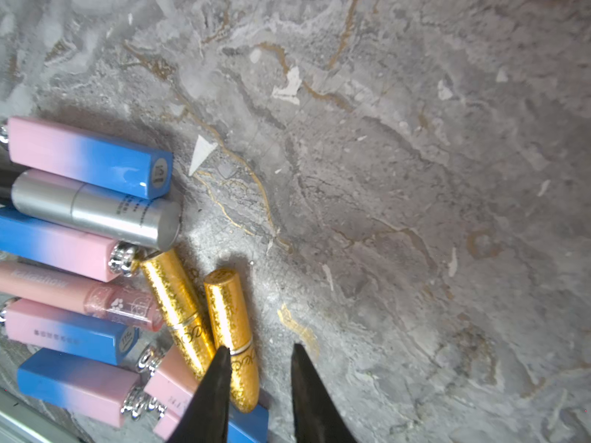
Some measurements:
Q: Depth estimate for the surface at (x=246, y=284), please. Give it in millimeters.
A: Approximately 130 mm.
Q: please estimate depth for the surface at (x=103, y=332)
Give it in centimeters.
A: That's 12.2 cm.
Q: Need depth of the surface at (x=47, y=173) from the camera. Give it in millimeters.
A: Somewhere near 102 mm.
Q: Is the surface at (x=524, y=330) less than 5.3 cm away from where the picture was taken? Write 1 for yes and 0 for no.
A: 0
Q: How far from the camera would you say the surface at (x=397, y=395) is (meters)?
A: Roughly 0.142 m.
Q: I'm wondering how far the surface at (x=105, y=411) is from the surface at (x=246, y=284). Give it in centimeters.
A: Just about 11.1 cm.
